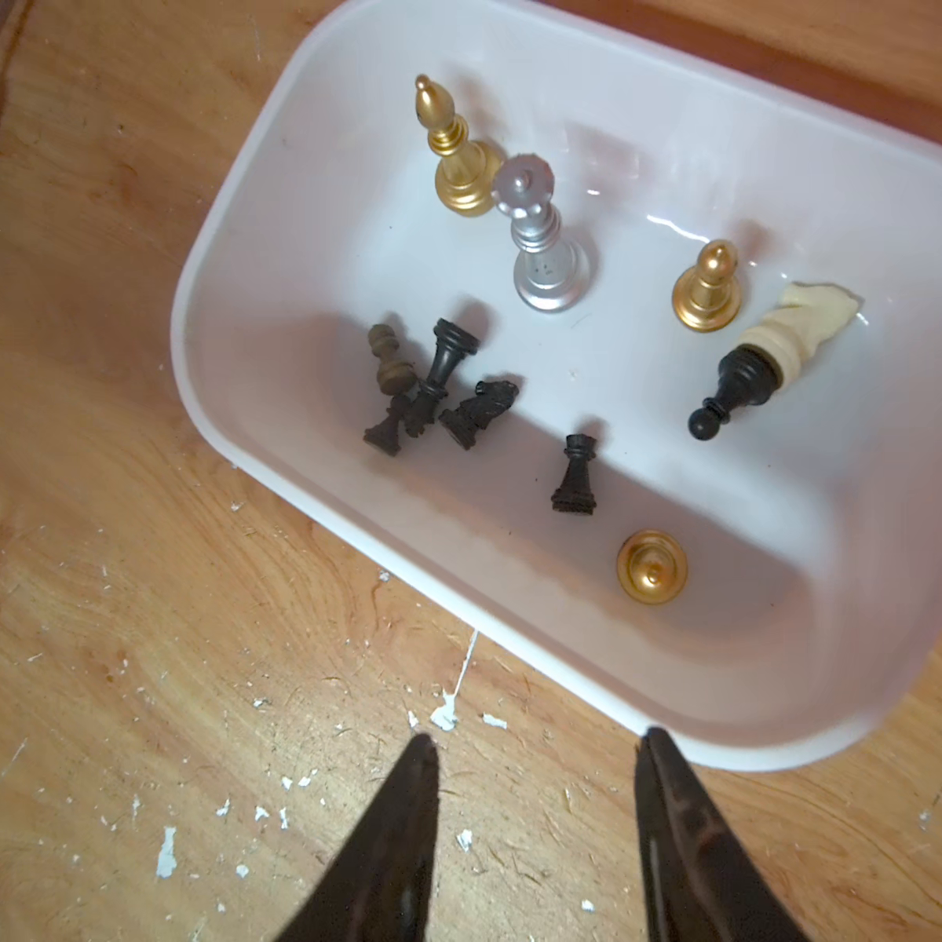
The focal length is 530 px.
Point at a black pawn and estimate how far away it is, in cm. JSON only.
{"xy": [735, 390], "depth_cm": 18.7}
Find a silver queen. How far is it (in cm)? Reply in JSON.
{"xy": [541, 235], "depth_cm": 17.7}
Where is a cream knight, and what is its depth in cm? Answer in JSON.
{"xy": [801, 330], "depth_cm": 18.7}
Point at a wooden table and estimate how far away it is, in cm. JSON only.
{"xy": [49, 530], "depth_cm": 26.2}
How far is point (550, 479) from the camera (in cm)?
21.4
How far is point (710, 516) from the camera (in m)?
0.201
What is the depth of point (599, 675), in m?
0.145
